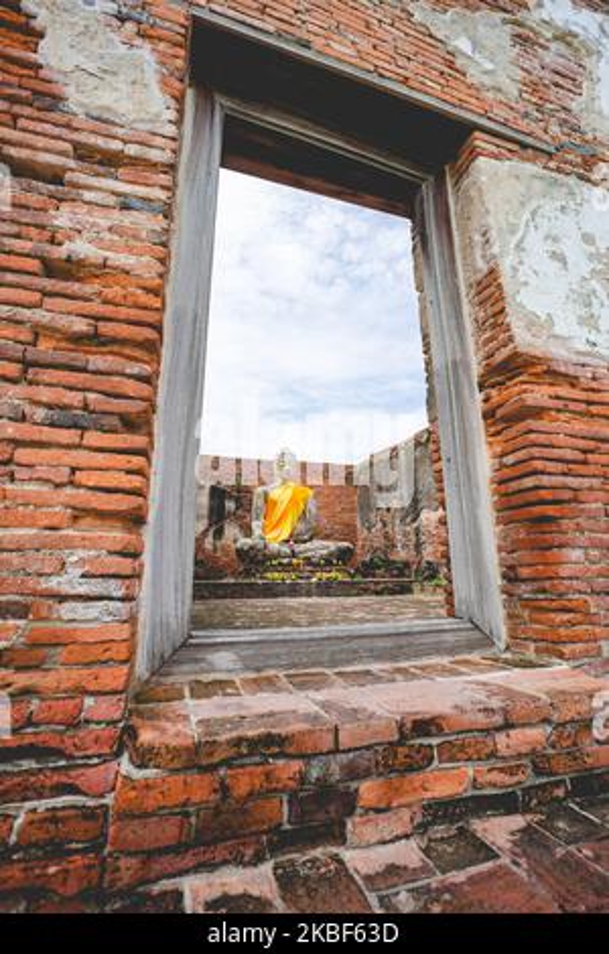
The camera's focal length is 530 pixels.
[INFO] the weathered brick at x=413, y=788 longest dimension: 1 foot
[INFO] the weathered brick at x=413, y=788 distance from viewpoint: 4 feet
